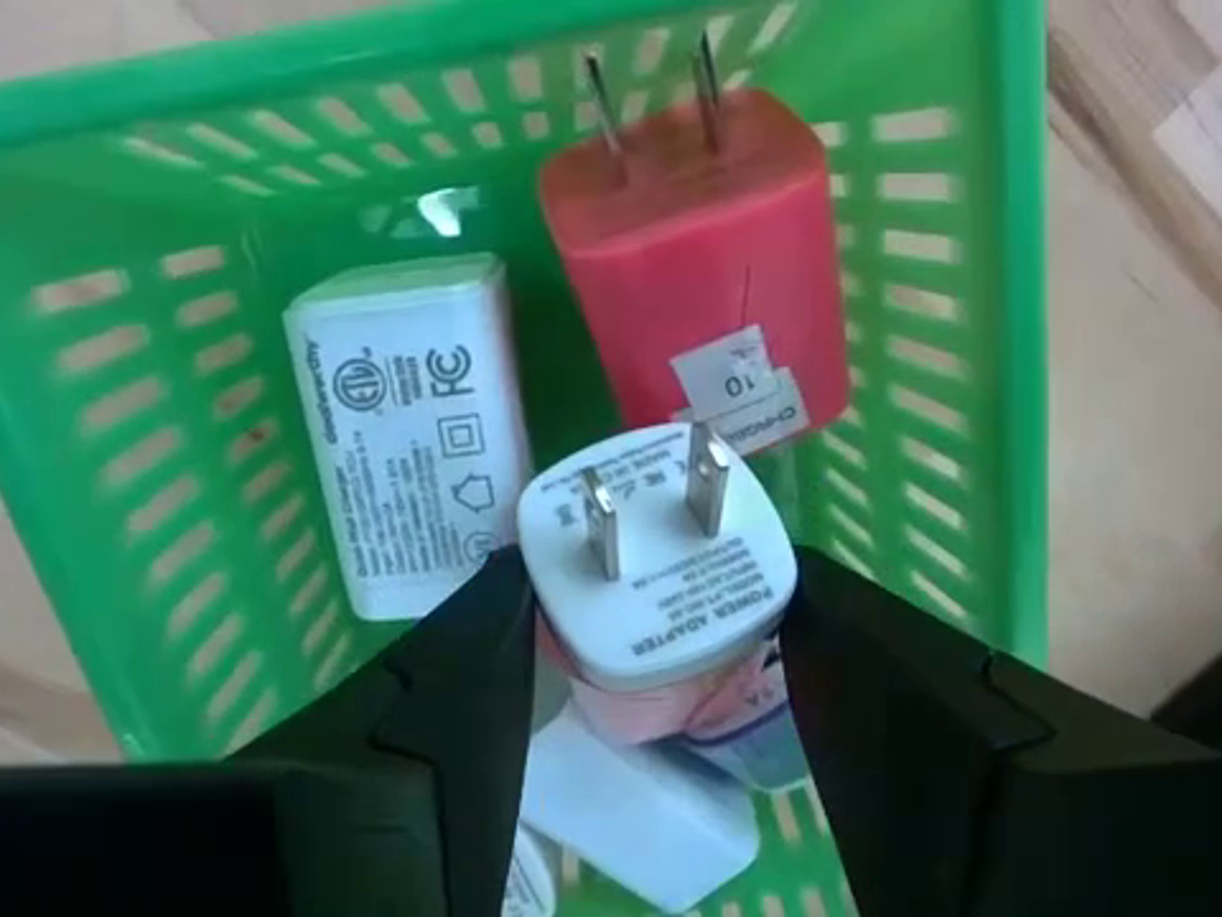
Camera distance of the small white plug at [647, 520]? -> 10 centimetres
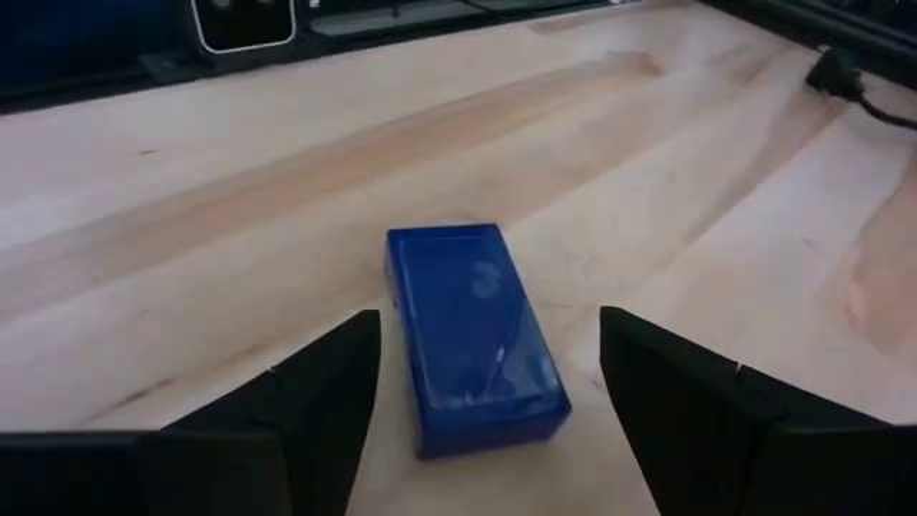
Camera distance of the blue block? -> 10 centimetres
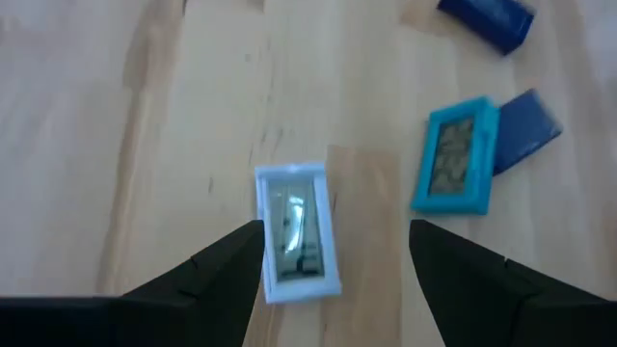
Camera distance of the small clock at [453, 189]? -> 16 centimetres
